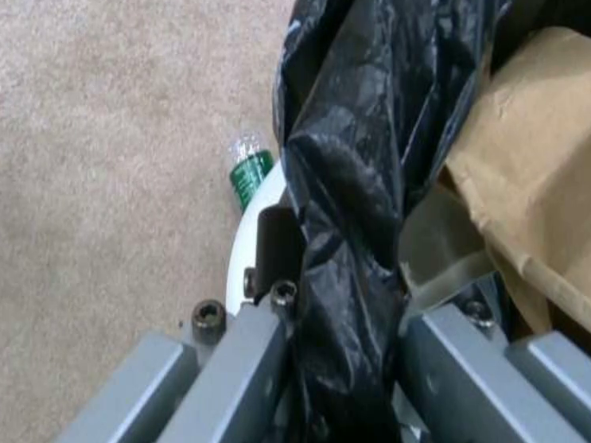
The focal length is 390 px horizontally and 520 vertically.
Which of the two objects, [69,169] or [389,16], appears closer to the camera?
[389,16]

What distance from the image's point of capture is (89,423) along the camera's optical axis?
0.066 metres

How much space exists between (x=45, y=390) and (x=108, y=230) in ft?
0.457

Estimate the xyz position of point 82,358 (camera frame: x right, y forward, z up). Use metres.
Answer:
(-0.223, 0.400, -0.108)

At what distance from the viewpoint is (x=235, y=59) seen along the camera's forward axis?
1.907 feet

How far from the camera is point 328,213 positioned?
8.9cm

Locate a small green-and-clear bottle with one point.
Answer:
(246, 170)

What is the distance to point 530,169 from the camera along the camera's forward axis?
0.405 feet

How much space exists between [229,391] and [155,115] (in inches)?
19.28

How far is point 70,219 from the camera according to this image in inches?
17.14

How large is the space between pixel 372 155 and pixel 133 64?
0.519m

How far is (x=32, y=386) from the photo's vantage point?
14.89 inches

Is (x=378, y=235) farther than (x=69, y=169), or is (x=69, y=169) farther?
(x=69, y=169)

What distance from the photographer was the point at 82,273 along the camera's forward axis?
42.4 centimetres

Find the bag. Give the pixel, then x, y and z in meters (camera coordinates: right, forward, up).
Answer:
(351, 176), at (0.012, 0.087, 0.007)

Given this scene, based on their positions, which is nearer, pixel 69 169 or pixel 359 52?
pixel 359 52

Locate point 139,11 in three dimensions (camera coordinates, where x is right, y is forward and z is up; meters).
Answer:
(-0.228, 0.549, 0.231)

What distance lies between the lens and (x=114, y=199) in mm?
460

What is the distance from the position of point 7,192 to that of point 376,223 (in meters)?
0.479
